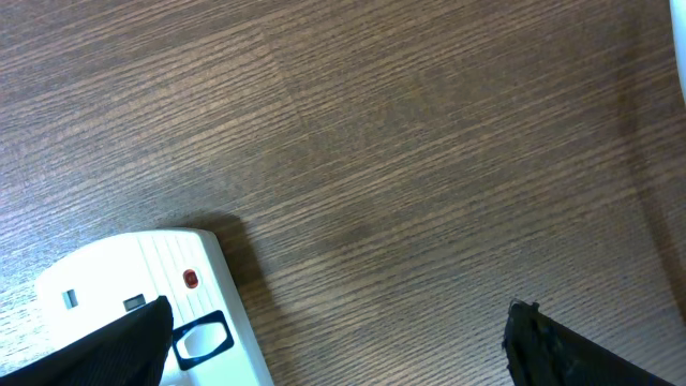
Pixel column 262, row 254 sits 6.1 in from the camera.
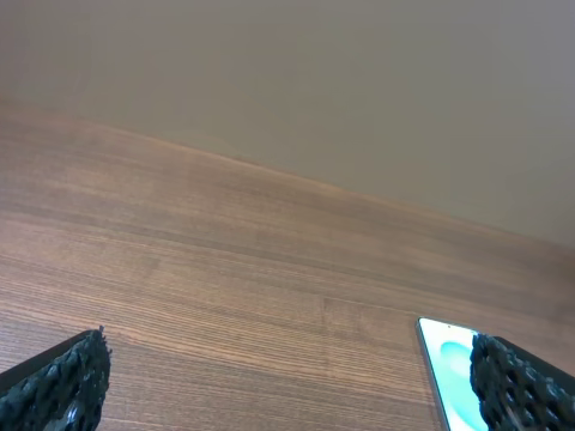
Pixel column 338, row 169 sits 24.5 in from the camera.
